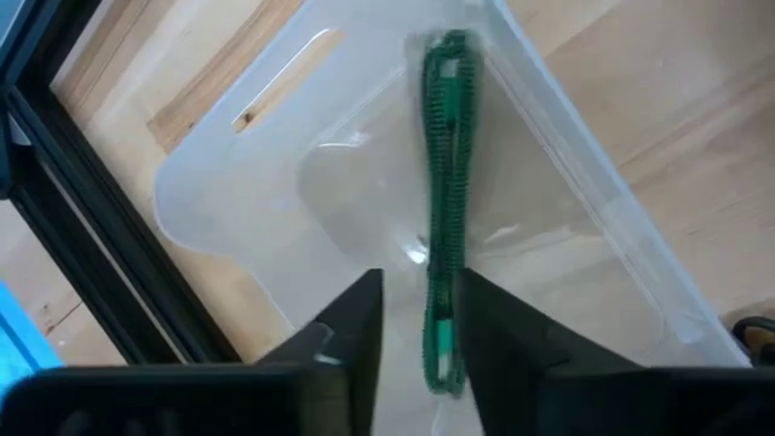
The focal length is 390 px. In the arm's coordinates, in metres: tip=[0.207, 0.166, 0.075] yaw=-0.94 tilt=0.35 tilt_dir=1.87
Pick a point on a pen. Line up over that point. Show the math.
Pen: at (442, 218)
Going straight down, the gripper lands at: (473, 218)
Offset right in the picture ≈ -0.012 m
Offset up in the picture ≈ 0.002 m
Picture right, in the arm's axes = (cos(yaw), sin(yaw)) = (cos(-0.94), sin(-0.94)) = (0.590, -0.808)
Picture up, in the arm's axes = (-sin(yaw), cos(yaw)) = (0.808, 0.590)
Move = offset right * picture right + offset up * picture up = -0.012 * (0.590, -0.808) + 0.002 * (0.808, 0.590) = (-0.005, 0.011) m
Goal = tip + move = (0.207, 0.166) + (-0.005, 0.011) = (0.202, 0.177) m
Distance to move = sqrt((-0.005)^2 + 0.011^2) = 0.012 m
Lined up to begin with (within 0.02 m)? 0.012 < 0.02, so yes
